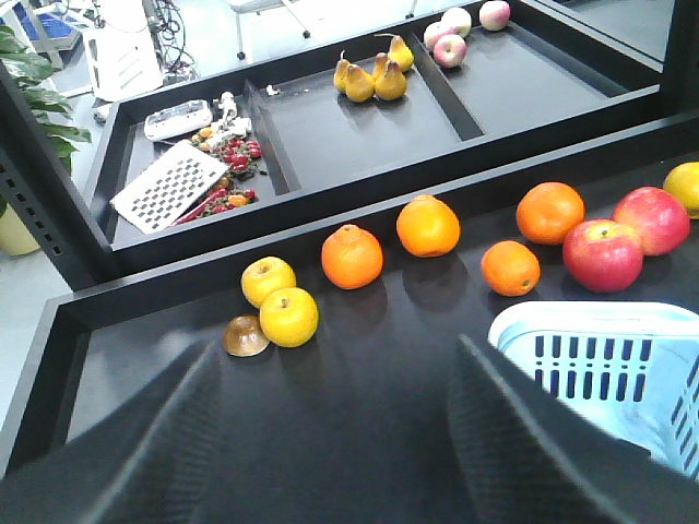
depth at the point at (505, 502): 8.8 centimeters.
the point at (63, 320) camera depth: 83.1 centimeters.
farther from camera (the point at (334, 121) vs the point at (651, 163)): The point at (334, 121).
camera depth of the point at (304, 418): 66.6 centimeters.
the point at (122, 438) depth value: 7.7 centimeters.
measured distance the point at (334, 121) to the point at (651, 163): 65.5 centimeters.
the point at (240, 401) camera depth: 70.5 centimeters.
